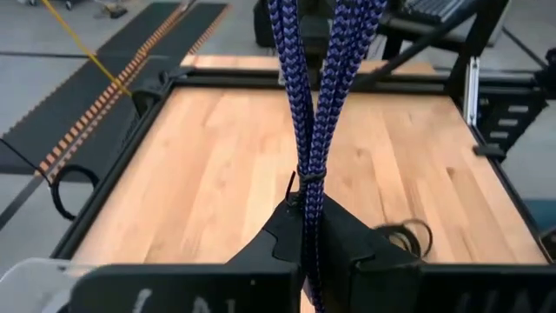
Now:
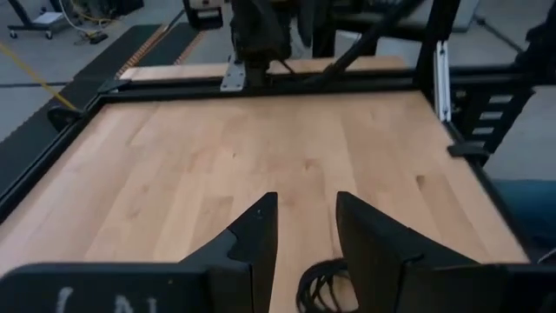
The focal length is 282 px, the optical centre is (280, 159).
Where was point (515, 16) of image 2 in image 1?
[533, 21]
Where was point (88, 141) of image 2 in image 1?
[168, 119]
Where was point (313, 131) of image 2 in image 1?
[360, 125]
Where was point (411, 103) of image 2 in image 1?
[442, 107]
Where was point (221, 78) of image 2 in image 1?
[278, 72]
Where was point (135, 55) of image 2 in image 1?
[156, 33]
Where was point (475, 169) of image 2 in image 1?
[495, 166]
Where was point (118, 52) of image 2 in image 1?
[139, 29]
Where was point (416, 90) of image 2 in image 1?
[446, 96]
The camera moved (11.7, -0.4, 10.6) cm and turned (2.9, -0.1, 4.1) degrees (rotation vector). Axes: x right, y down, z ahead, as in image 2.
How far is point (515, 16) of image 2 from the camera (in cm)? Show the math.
Same point in image 1: (533, 21)
Lens distortion: small
With the camera's turn undone = (533, 21) rotated by (-2.9, 0.1, -4.1) degrees = (518, 21)
Disparity in y = 21 - 16 = 5 px, too small to triangulate
Estimated depth ~ 309.0 cm
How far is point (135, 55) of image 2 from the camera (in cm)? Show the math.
Same point in image 1: (156, 33)
Lens distortion: small
With the camera's turn undone = (156, 33) rotated by (-2.9, 0.1, -4.1) degrees = (151, 59)
Disparity in x = 151 - 135 = 16 px
Pixels from centre = 151 - 280 = -129 px
Depth = (focal length * move right - pixels from centre * move ahead) / disparity = (282 * 11.7 - (-129) * 10.6) / 16 = (3299.4 - (-1367.4)) / 16 = 4666.8 / 16 = 291.7 cm
